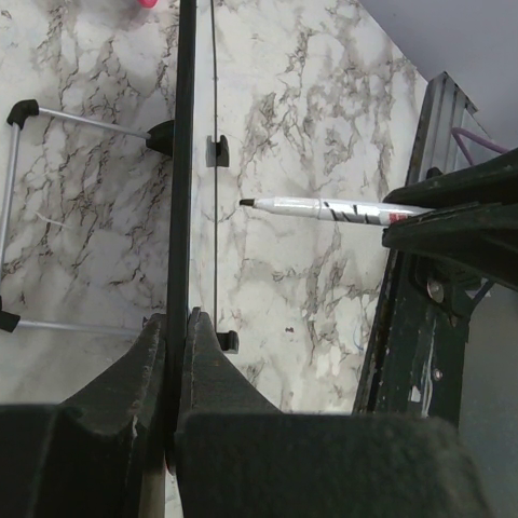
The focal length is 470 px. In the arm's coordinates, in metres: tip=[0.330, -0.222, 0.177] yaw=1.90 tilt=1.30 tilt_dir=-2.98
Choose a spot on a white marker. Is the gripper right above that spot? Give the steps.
White marker: at (367, 213)
Going straight down, the gripper lands at: (46, 383)
Gap right in the picture ≈ 0.089 m
Gap up in the picture ≈ 0.059 m
Picture right, in the arm's axes = (cos(yaw), sin(yaw)) = (cos(1.90), sin(1.90)) = (-0.323, 0.946)
Picture up, in the arm's axes = (-sin(yaw), cos(yaw)) = (-0.946, -0.323)
Move = gap right × picture right + gap up × picture up = 0.089 × (-0.323, 0.946) + 0.059 × (-0.946, -0.323) = (-0.085, 0.065) m
Target = tip + move = (0.330, -0.222) + (-0.085, 0.065) = (0.245, -0.157) m
Distance to move = √((-0.085)² + 0.065²) = 0.107 m
Lined up (within 0.02 m)? 0.107 ≥ 0.02, so no
